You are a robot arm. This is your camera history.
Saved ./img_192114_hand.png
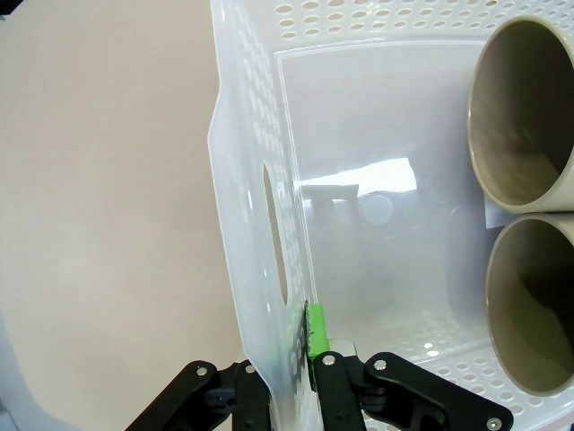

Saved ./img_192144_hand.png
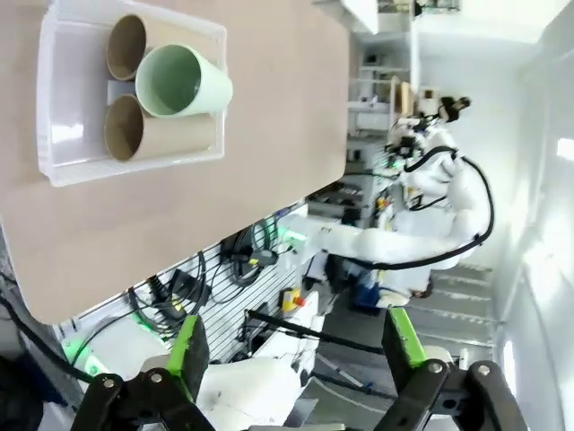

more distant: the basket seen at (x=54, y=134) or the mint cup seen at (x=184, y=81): The mint cup
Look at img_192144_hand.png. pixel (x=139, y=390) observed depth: 9.1 cm
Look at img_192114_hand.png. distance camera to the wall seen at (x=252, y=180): 10.1 cm
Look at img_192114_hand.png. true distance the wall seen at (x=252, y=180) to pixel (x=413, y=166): 12.2 cm
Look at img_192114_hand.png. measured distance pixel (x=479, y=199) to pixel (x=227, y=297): 18.1 cm
